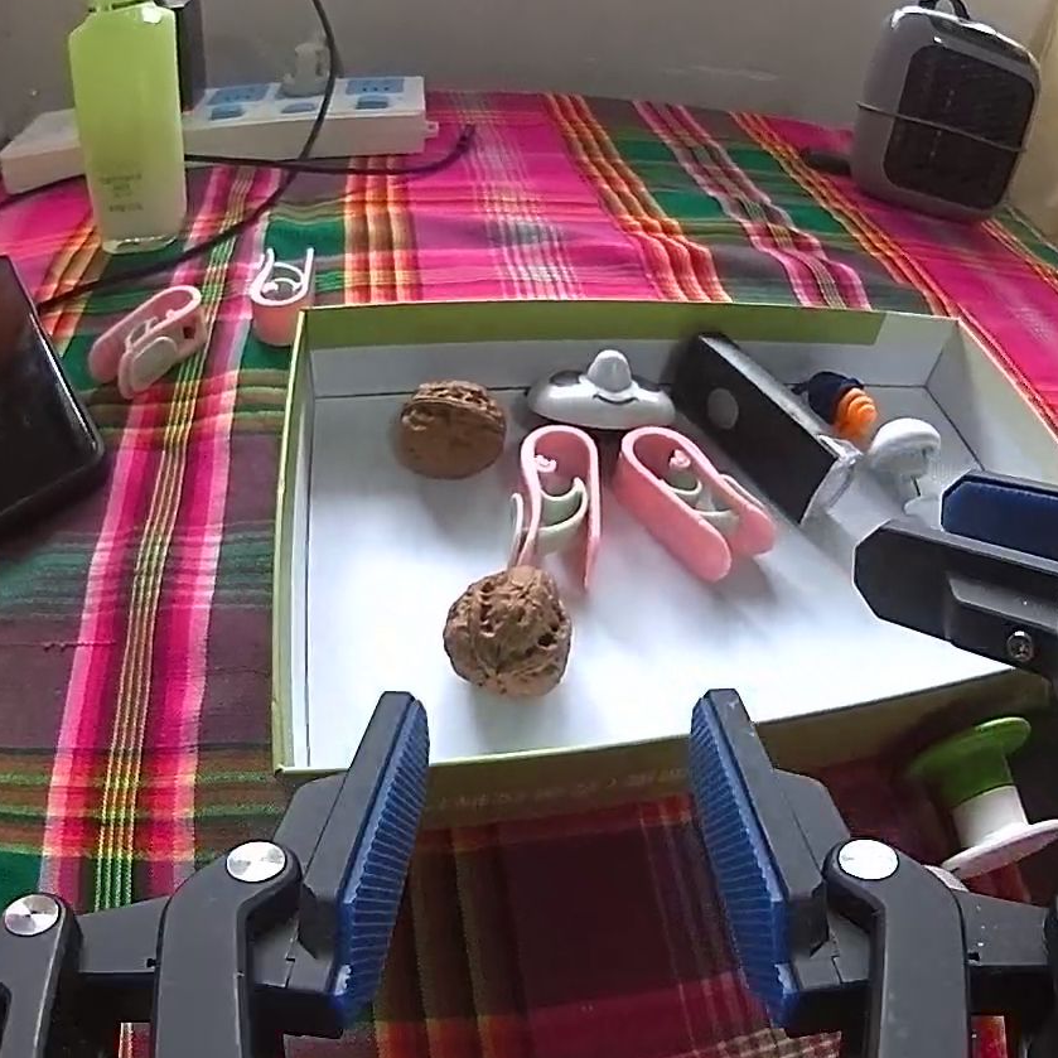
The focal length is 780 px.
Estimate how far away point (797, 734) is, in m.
0.154
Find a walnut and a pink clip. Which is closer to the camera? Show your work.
Walnut: pixel (505, 627), depth: about 16.5 cm
Pink clip: pixel (680, 496), depth: about 21.7 cm
Compare the depths: 16.5 < 21.7
Answer: walnut
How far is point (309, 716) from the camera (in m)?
0.171
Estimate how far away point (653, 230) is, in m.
0.359
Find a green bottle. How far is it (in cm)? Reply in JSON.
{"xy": [119, 52], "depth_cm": 24.1}
